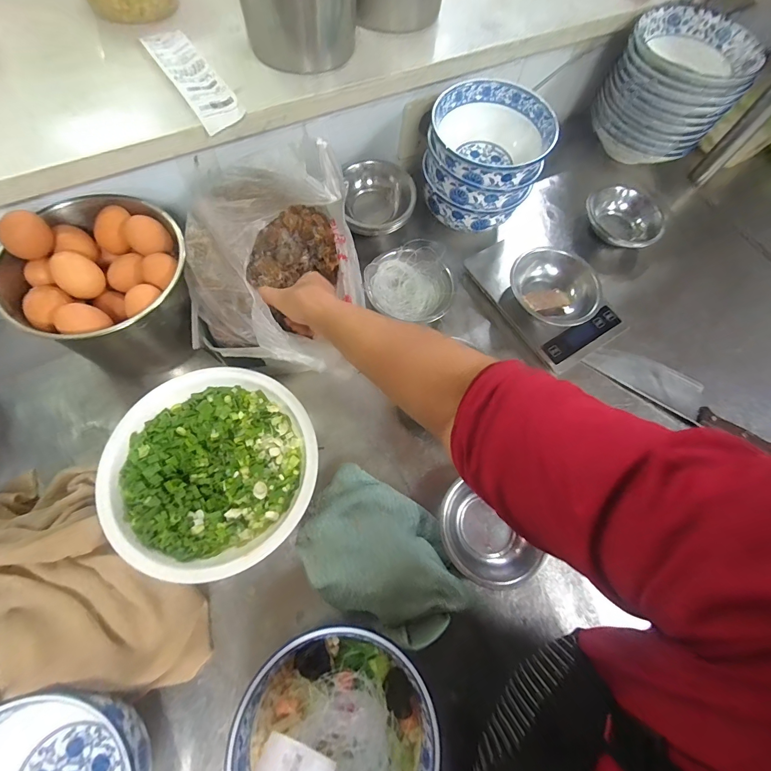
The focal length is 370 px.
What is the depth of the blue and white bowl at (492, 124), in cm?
54.4
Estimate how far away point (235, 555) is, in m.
0.387
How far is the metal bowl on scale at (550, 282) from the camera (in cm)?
55.5
